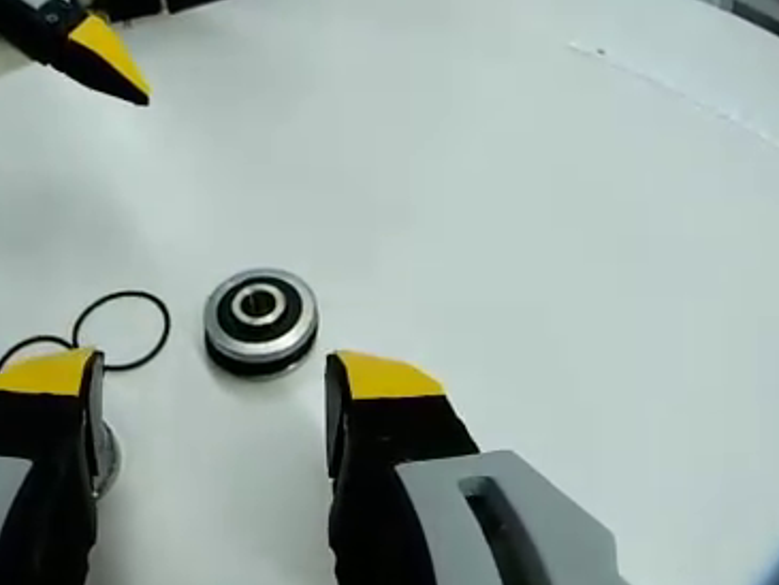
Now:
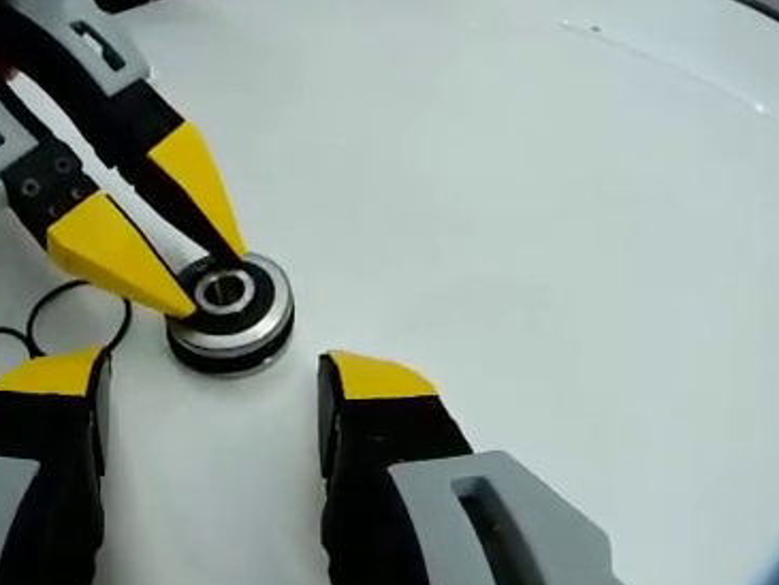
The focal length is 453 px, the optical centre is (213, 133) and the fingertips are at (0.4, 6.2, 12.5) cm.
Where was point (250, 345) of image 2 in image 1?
[279, 352]
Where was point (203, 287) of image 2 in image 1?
[239, 300]
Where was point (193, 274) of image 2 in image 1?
[230, 288]
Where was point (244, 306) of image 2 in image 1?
[275, 318]
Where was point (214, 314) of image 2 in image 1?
[249, 325]
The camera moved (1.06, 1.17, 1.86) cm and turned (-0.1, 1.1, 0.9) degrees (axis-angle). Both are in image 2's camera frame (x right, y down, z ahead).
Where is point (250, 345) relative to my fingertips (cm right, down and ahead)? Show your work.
In image 1: (279, 352)
Lens distortion: too large to triangulate
Depth by eye: about 12.3 cm
Right of the camera: about 1.1 cm
Down from the camera: about 6.3 cm
Offset = (right, down, depth) - fingertips = (1.1, 6.3, 12.3) - (0.4, 6.2, 12.5) = (0.7, 0.1, -0.2) cm
Between the fingers? yes
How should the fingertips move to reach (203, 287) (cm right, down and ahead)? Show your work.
In image 1: (239, 300)
Lens distortion: small
Without the rotation = (239, 300) rotated by (0.1, -1.1, -0.9) degrees = (233, 299)
Parallax in x = 233 - 203 = 30 px
Pixels from centre = 233 - 213 = 20 px
Depth = (focal length * move right - pixels from centre * move ahead) / parallax = (453 * 1.06 - 20 * 1.86) / 30 = (480.18 - 37.2) / 30 = 442.98 / 30 = 14.8 cm
Right of the camera: about -0.3 cm
Down from the camera: about 5.2 cm
Offset = (right, down, depth) - fingertips = (-0.3, 5.2, 14.8) - (0.4, 6.2, 12.5) = (-0.7, -1.0, 2.3) cm
Between the fingers? no
